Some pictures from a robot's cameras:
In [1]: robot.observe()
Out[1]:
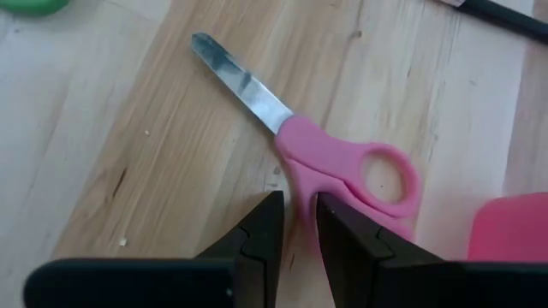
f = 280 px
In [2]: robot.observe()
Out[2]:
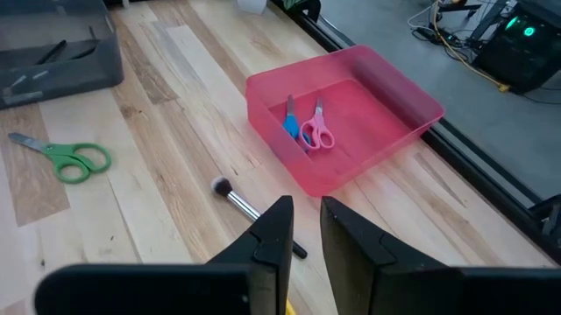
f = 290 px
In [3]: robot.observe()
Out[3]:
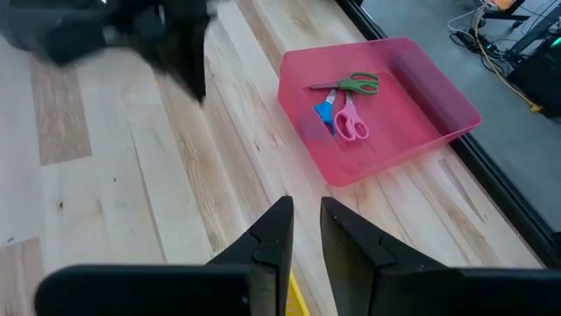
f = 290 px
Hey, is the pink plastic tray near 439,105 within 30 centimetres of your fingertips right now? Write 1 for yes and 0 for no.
0
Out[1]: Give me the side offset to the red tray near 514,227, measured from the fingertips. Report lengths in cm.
7.4 centimetres to the right
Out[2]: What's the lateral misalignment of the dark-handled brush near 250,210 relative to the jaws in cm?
4.7 centimetres to the left
